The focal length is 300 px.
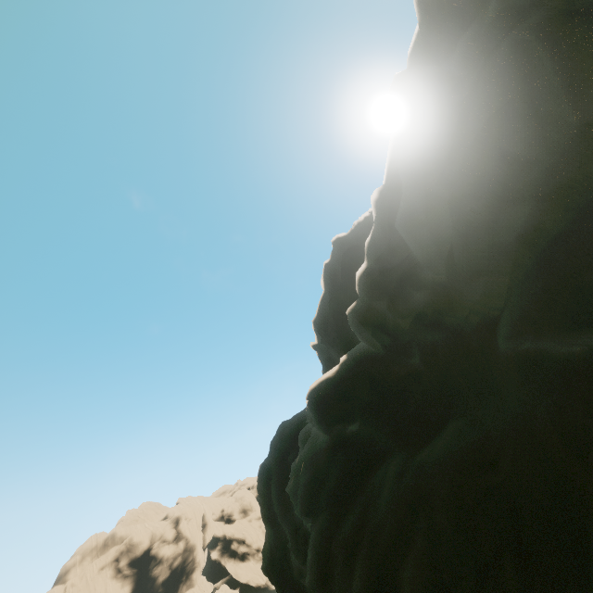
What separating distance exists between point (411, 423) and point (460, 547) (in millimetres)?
3561

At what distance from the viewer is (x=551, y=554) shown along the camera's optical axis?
4.75 m

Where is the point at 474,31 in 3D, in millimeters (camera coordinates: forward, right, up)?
(4711, 2834, 4218)

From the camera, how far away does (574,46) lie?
349cm

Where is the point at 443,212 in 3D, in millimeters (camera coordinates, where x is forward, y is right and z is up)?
(5855, 2900, 1656)

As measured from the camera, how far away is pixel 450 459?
715 cm

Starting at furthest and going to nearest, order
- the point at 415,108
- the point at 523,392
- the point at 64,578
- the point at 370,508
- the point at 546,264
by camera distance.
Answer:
the point at 64,578
the point at 370,508
the point at 523,392
the point at 415,108
the point at 546,264

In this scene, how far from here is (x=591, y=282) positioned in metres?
4.05

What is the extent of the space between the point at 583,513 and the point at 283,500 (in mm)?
23212

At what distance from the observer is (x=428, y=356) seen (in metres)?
9.40

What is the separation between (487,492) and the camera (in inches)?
239

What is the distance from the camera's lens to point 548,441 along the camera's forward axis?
17.3ft

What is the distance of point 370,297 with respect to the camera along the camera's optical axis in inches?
363

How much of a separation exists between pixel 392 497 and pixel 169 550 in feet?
306

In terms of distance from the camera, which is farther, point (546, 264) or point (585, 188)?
point (546, 264)

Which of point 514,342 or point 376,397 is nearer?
point 514,342

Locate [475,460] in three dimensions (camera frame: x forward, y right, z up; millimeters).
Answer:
(6754, 4084, -3725)

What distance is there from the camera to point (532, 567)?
488 cm

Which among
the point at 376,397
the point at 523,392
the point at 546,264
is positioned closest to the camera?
the point at 546,264

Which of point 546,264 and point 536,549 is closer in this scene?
point 546,264

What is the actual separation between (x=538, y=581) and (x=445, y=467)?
2462 mm

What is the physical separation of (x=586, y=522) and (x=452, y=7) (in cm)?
872

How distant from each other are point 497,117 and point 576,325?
3100mm
